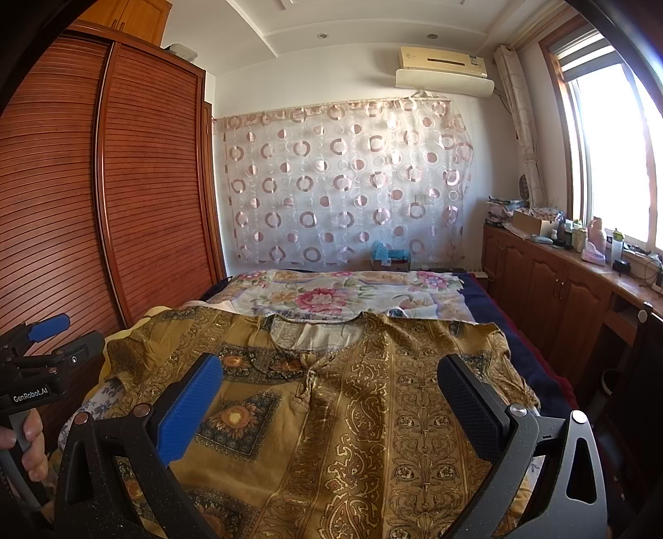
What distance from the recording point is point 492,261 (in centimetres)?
190.0

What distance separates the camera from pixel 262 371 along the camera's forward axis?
0.369m

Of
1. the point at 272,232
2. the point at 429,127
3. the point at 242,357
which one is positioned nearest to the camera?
the point at 242,357

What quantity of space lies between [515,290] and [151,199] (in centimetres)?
228.7

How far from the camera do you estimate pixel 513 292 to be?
5.087ft

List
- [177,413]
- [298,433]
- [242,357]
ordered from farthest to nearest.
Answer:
[242,357] > [298,433] > [177,413]

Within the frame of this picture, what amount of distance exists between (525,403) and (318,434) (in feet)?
0.898

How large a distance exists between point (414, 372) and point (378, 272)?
4.055 ft

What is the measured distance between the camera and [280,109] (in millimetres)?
1892

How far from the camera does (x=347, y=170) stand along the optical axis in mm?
2019

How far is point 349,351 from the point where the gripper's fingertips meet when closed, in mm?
286

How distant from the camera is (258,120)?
76.63 inches

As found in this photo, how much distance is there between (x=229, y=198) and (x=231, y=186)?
0.117 meters

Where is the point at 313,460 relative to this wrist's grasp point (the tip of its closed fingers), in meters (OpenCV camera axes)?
(-0.018, 0.147, 0.092)

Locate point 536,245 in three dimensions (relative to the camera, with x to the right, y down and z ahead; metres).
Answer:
(1.332, -0.247, 1.240)

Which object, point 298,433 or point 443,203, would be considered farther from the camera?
point 443,203

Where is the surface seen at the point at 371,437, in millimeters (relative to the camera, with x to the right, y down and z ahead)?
(46, 170, 245)

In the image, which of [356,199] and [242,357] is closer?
[242,357]

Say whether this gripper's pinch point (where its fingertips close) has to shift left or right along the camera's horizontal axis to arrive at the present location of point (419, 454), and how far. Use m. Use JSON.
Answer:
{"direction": "right", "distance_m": 0.093}

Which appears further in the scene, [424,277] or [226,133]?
[226,133]

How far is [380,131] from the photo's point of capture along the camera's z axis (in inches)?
73.26

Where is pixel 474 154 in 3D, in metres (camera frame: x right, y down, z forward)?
(1.290, -1.146, 1.801)

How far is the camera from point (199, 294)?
129.4cm

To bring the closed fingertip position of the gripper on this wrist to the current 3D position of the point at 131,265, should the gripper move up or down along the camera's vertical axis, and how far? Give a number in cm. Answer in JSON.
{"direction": "up", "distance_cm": 11.1}

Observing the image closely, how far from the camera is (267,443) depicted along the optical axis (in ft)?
0.794

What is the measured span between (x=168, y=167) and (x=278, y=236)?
1356mm

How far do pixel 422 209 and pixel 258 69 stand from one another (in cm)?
208.0
